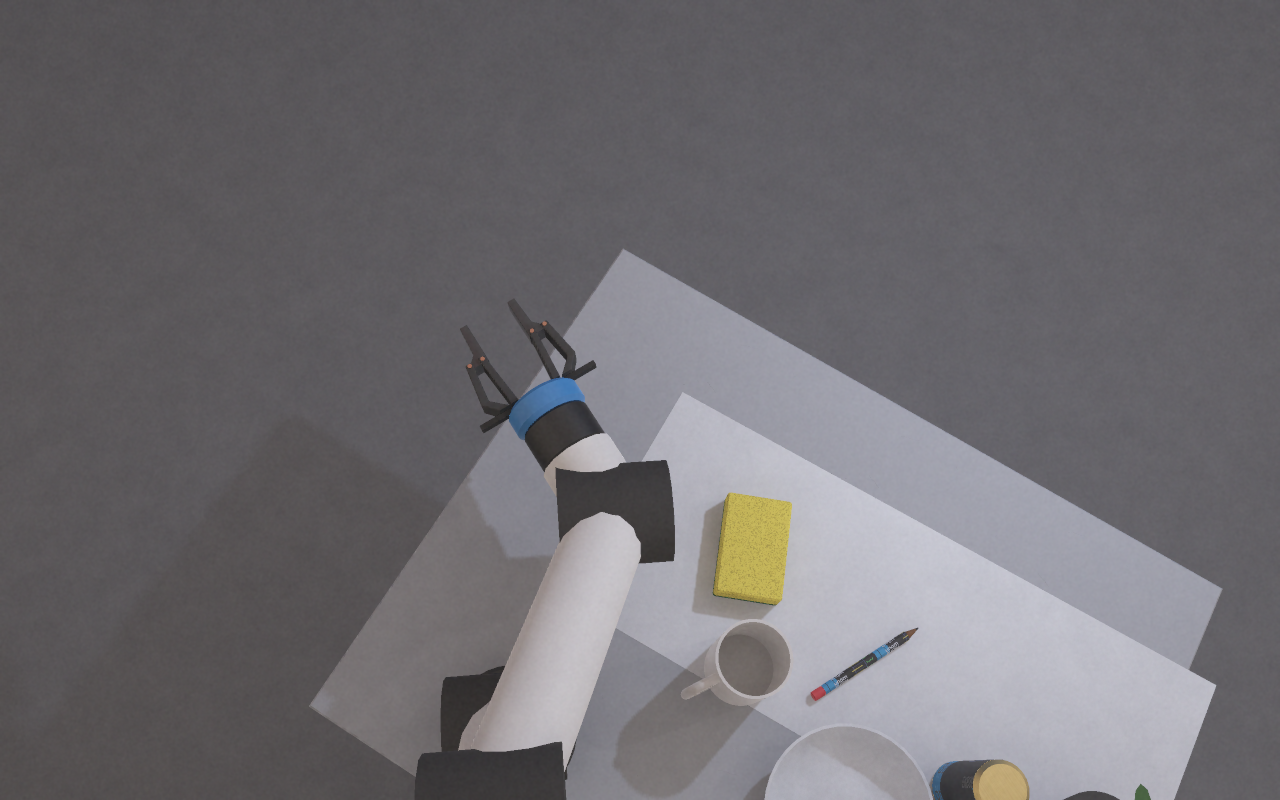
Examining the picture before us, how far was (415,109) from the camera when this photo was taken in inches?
83.82

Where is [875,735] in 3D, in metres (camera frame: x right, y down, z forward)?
(0.239, 0.340, 1.109)

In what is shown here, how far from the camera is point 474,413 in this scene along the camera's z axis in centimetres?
193.3

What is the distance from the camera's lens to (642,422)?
1246 mm

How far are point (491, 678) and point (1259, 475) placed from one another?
158.4 centimetres

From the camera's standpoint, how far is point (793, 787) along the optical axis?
3.662ft

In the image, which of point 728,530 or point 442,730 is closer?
point 442,730

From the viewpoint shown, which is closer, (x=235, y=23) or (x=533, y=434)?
(x=533, y=434)

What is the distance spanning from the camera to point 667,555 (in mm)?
1040

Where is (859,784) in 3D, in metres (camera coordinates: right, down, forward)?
(0.226, 0.396, 1.125)

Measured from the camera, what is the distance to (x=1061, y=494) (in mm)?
1938

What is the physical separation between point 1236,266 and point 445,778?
191.1cm

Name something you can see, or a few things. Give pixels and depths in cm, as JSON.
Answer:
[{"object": "pencil", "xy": [862, 664], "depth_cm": 116.0}, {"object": "mug", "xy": [746, 664], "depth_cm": 115.9}]

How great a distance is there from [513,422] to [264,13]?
4.893 feet

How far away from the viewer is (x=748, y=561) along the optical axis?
45.98 inches

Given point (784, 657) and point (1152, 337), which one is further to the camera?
point (1152, 337)

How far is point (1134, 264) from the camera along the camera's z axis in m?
2.096

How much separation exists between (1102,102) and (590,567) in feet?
5.754
